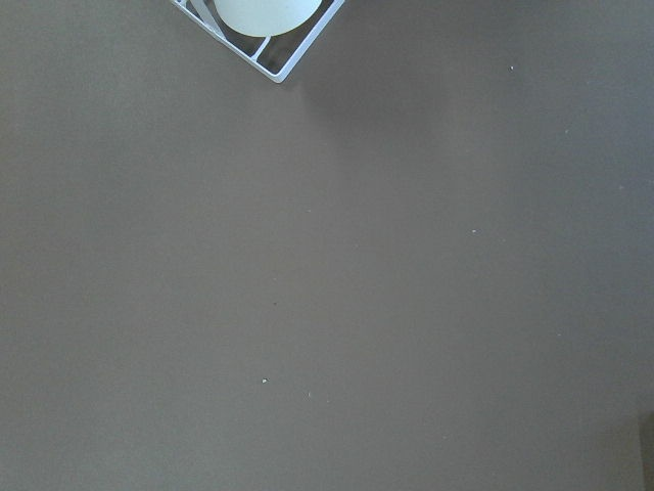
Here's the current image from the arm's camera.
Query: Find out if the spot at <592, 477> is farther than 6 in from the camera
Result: yes
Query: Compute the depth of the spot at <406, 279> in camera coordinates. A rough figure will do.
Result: 15 in
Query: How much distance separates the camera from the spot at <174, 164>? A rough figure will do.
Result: 16 in
